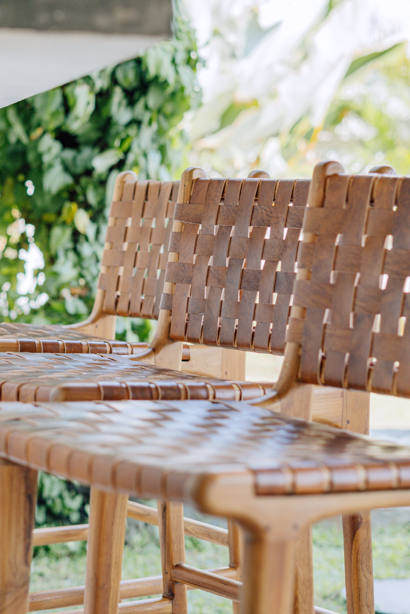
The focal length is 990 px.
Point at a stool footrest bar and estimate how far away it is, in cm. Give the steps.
Location: (207, 581)
Edges: (172, 569), (239, 592)
Apparent size = √((239 - 172)² + (592 - 569)²) = 71 px
Actual size ≈ 14.9 cm
Distance from the camera = focal length · actual size / apparent size = 990 · 14.9 / 71 = 207.8 cm
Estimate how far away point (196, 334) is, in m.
1.983
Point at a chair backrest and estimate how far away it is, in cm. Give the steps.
Location: (234, 262)
Edges: (218, 344), (251, 178)
Apparent size = √((251 - 218)² + (344 - 178)²) = 169 px
Actual size ≈ 34.1 cm
Distance from the camera = focal length · actual size / apparent size = 990 · 34.1 / 169 = 199.8 cm
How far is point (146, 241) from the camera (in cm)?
239.9
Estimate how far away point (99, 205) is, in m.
2.981
